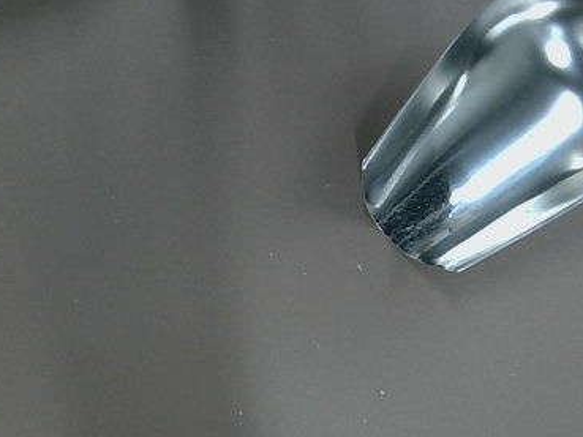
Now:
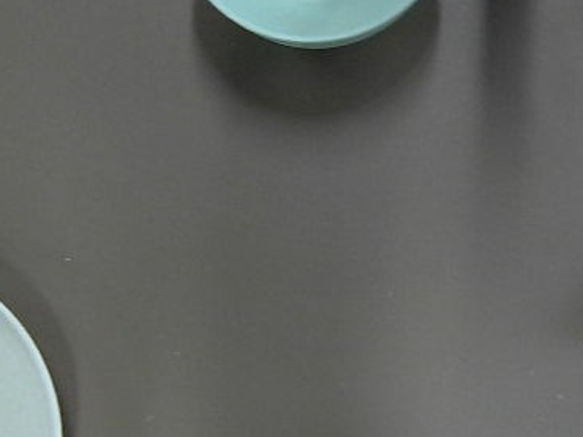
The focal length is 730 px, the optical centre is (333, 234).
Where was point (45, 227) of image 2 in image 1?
out of view
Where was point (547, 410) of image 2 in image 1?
[294, 288]
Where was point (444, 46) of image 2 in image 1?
out of view
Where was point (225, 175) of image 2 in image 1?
out of view
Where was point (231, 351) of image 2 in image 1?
out of view
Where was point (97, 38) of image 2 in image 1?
out of view
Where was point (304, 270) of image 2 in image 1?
[16, 183]
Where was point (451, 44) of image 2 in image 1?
out of view
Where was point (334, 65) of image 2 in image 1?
out of view
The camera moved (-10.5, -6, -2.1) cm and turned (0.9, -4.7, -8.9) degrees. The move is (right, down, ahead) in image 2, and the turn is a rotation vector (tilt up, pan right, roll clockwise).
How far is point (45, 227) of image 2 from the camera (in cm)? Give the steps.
Same point in image 1: out of view, so can't triangulate
Estimated depth ≈ 40.6 cm
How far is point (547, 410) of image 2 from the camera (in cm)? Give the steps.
Same point in image 1: (294, 288)
Lens distortion: small
With the camera's turn undone = (294, 288) rotated by (-0.9, 4.7, 8.9) degrees = (345, 297)
Parallax in x = 345 - 547 = -202 px
Pixels from centre = 345 - 333 = 12 px
Depth = (focal length * move right - pixels from centre * move ahead) / parallax = (730 * (-10.5) - 12 * (-2.1)) / (-202) = (-7665 - (-25.2)) / (-202) = -7639.8 / (-202) = 37.8 cm
